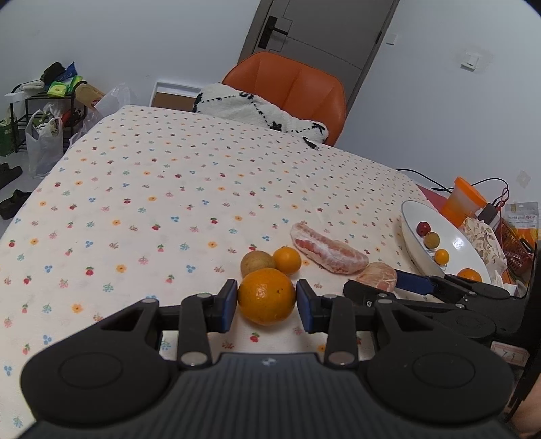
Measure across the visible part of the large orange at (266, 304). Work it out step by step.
Real size ≈ 3.6 cm
Opposite edges: (266, 267), (266, 325)
Size in the image = 325 - 267 = 58 px
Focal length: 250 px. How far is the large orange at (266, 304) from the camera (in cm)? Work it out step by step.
Distance = focal length · real size / size in the image = 250 · 3.6 / 58 = 15.5 cm
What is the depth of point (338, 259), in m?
0.229
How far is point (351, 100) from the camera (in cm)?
163.2
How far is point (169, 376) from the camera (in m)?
0.051
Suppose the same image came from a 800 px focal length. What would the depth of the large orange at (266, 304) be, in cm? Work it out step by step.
Distance = focal length · real size / size in the image = 800 · 3.6 / 58 = 49.7 cm
